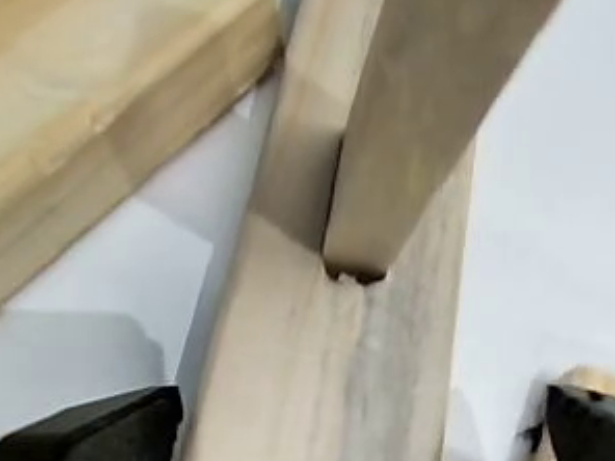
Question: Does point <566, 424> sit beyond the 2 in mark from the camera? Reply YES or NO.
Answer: YES

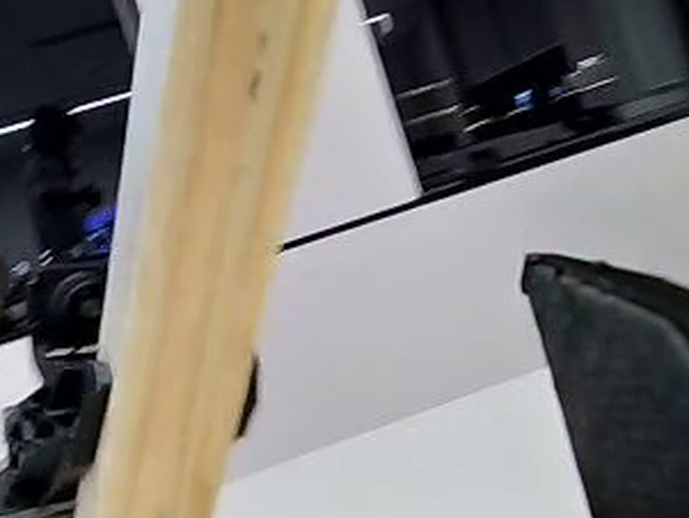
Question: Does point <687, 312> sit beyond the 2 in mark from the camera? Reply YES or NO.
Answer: YES

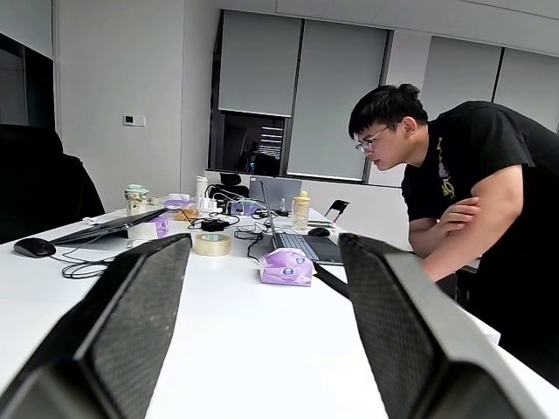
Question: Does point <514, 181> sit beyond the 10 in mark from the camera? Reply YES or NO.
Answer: YES

